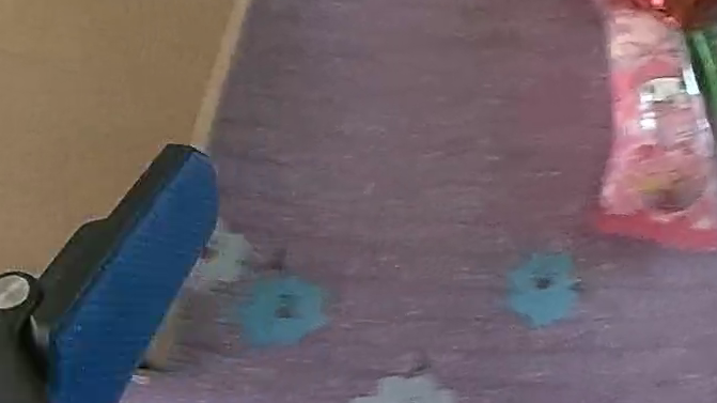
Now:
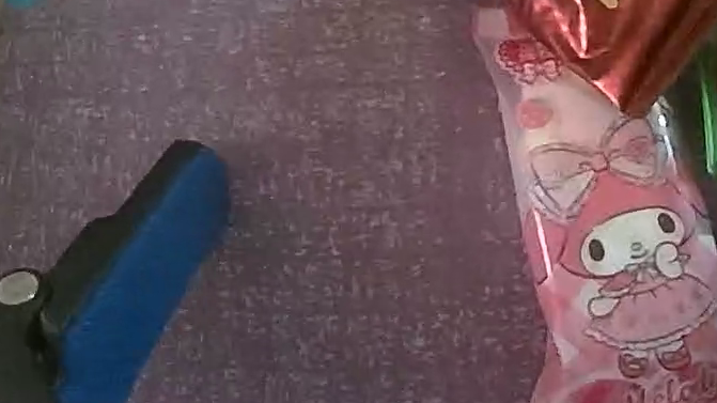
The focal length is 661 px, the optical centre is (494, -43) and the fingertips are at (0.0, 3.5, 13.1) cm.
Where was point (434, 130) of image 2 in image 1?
[562, 43]
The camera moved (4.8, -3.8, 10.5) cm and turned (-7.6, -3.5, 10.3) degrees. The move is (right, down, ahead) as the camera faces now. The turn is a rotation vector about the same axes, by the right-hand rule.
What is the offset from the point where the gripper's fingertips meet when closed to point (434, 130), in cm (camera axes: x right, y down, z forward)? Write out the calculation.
Same point in image 1: (562, 43)
Lens distortion: small
Without the rotation = (562, 43) rotated by (7.6, 3.5, -10.3) degrees = (609, -62)
Disparity in y = -62 - 130 = -192 px
Pixels from centre = -62 - (-43) = -19 px
Depth = (focal length * move down - pixels from centre * move ahead) / disparity = (661 * (-3.8) - (-19) * 10.5) / (-192) = (-2511.8 - (-199.5)) / (-192) = -2312.3 / (-192) = 12.0 cm
Right of the camera = (x - centre x) * depth / focal length = (434 - 494) * 12.0 / 661 = -1.1 cm
Down from the camera = (y - centre y) * depth / focal length = (130 - (-43)) * 12.0 / 661 = 3.1 cm
From the fingertips = (right, down, depth) - fingertips = (-1.1, 3.1, 12.0) - (0.0, 3.5, 13.1) = (-1.1, -0.4, -1.1) cm
Would closing now pinch that exact spot? yes
